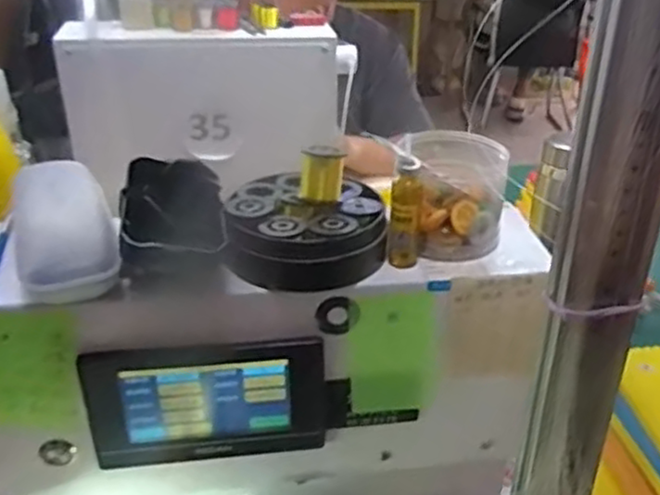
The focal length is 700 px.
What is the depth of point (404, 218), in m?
0.402
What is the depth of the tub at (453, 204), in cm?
42.2
